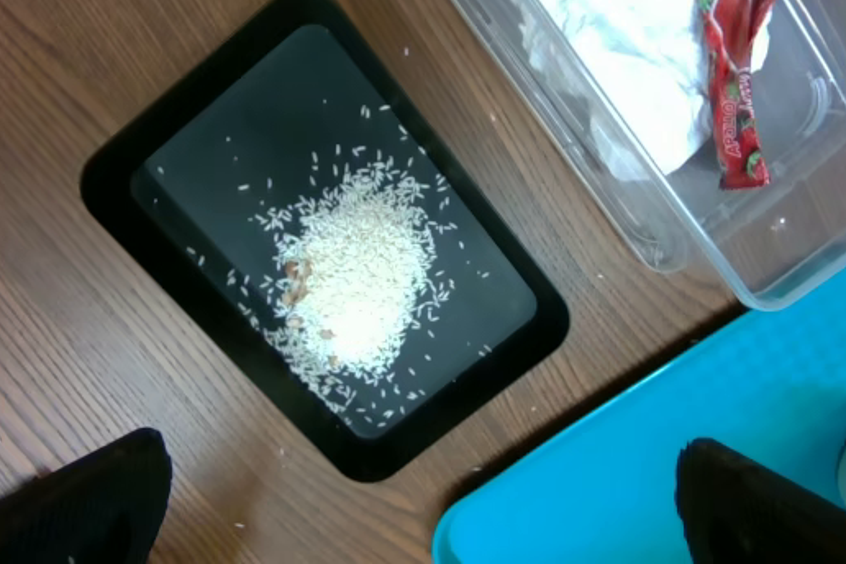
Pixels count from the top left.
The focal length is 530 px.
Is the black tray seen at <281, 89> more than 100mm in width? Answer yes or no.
yes

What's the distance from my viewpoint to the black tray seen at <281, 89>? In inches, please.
about 13.4in

